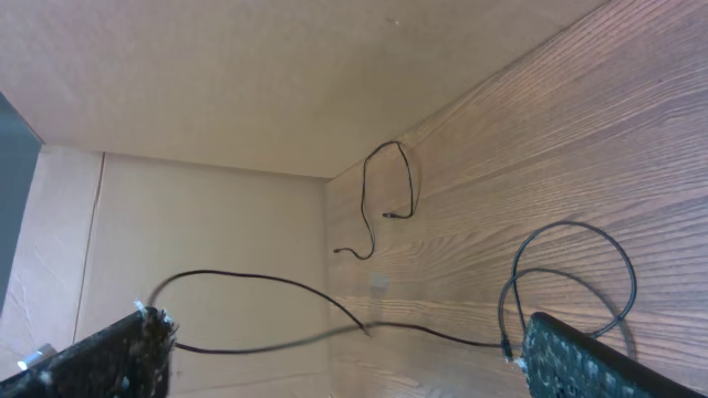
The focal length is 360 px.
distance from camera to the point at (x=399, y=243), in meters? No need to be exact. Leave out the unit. 0.82
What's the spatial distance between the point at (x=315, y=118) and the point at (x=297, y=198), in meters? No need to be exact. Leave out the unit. 0.46
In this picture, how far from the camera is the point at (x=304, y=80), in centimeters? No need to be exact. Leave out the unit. 60
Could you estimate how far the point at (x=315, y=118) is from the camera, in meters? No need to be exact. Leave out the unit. 0.74
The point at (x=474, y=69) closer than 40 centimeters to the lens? No.
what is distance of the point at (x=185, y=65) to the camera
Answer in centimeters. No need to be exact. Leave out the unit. 55
